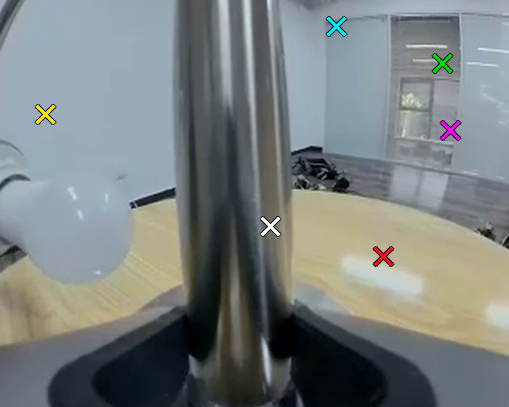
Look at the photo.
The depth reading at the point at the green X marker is 2.8 meters.
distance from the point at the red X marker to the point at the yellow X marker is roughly 2.2 meters
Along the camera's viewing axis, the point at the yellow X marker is 1.4 meters out.
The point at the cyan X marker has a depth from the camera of 3.6 meters.
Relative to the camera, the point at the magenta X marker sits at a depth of 3.1 meters.
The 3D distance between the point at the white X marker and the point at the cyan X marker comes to 4.9 meters.
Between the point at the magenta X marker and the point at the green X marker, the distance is 1.0 meters.
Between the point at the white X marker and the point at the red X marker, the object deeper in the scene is the point at the red X marker.
